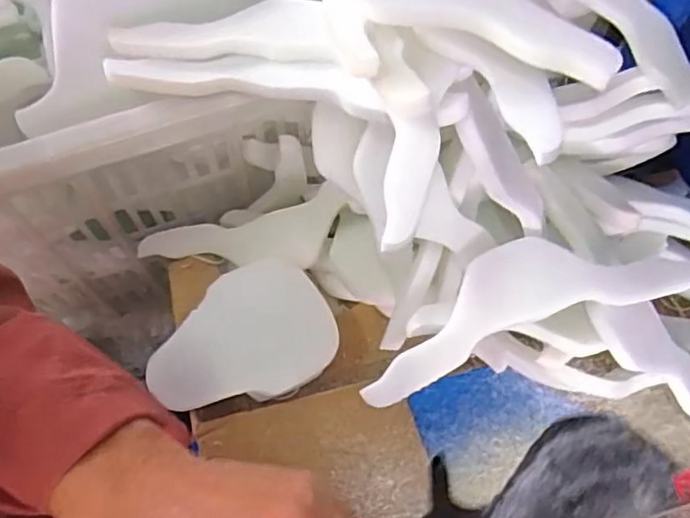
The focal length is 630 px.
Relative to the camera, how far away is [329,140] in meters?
0.435

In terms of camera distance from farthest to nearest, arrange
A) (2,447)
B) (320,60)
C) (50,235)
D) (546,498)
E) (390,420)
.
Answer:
(50,235) → (390,420) → (320,60) → (546,498) → (2,447)

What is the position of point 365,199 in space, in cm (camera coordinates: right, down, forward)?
(1.4, -4.2, 45.5)

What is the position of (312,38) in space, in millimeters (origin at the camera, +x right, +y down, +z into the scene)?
(-23, -148, 427)

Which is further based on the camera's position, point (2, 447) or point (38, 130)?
point (38, 130)

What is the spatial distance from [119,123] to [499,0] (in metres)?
0.257

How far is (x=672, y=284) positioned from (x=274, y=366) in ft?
0.908

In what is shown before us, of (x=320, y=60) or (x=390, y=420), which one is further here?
(x=390, y=420)

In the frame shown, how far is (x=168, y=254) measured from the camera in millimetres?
533

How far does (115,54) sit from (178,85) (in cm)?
5.3

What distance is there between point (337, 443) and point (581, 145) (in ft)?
0.917

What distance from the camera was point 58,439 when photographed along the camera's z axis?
260 mm

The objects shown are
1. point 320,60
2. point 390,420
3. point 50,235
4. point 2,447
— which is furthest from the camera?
point 50,235

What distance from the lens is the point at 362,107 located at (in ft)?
1.310

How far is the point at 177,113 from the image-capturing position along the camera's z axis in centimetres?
43.1

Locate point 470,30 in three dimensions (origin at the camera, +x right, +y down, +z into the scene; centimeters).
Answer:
(6.5, -11.8, 33.4)

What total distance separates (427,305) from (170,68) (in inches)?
9.63

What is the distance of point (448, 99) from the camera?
382mm

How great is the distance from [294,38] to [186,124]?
0.310 feet

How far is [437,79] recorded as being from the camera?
0.387 meters

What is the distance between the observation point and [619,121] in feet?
1.530

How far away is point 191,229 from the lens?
53.0cm

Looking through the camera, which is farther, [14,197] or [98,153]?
[14,197]
